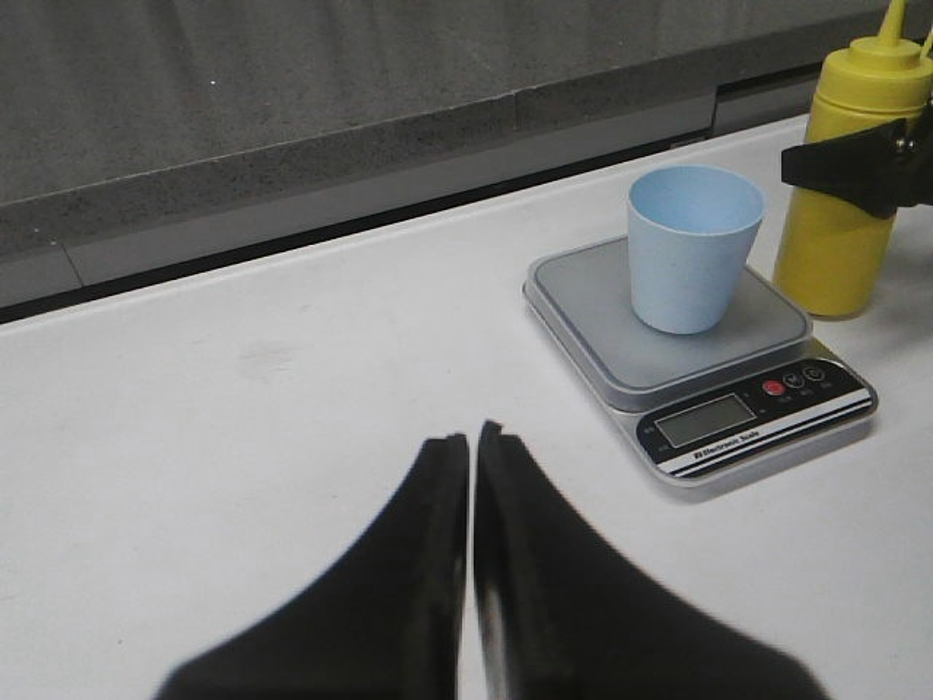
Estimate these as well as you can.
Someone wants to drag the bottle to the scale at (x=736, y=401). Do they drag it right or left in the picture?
left
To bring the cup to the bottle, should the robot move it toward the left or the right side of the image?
right
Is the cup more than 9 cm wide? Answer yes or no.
no
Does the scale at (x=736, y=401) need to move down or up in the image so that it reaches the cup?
up
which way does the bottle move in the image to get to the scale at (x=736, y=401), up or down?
down
